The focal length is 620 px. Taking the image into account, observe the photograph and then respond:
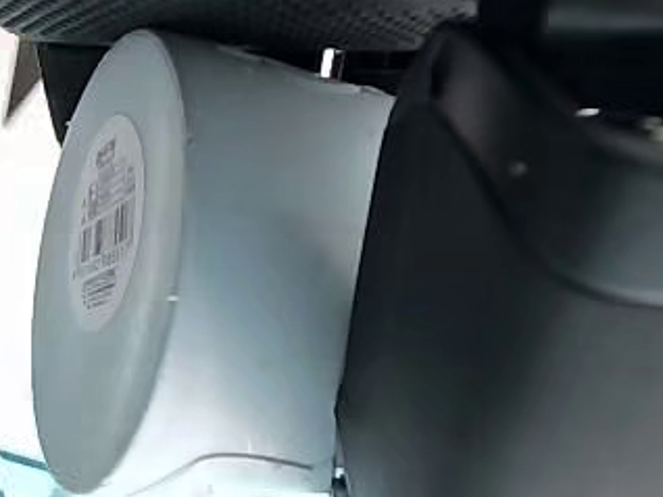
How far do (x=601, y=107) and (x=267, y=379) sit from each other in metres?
0.044

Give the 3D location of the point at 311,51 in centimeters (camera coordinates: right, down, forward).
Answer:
(-0.3, -2.9, 9.2)

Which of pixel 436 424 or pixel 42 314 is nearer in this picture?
pixel 436 424

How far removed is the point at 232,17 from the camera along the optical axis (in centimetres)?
8.1

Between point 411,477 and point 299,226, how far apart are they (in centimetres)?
3.0

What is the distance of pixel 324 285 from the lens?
0.247 ft

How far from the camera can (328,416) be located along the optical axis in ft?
0.249

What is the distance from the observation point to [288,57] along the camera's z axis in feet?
0.312

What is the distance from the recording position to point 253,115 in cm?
7.5

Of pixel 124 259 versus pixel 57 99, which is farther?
pixel 57 99

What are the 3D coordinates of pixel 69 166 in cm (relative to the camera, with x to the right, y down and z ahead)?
(-4.1, -1.3, 9.3)

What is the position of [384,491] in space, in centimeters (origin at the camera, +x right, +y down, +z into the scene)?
(0.5, 2.6, 6.8)

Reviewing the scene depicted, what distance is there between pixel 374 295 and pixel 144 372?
1.07 inches

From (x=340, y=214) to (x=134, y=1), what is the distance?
1.50 inches

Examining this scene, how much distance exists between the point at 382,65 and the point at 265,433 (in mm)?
61

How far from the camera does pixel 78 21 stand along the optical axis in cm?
8.6

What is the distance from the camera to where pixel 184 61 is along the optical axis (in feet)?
0.246

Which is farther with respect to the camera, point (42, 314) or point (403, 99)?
point (42, 314)

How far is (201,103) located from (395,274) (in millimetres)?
30

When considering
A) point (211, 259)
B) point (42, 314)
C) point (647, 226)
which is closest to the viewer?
point (647, 226)

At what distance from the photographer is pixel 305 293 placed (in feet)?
0.243

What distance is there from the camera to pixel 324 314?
0.247ft

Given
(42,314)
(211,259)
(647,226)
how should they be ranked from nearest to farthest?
(647,226) < (211,259) < (42,314)
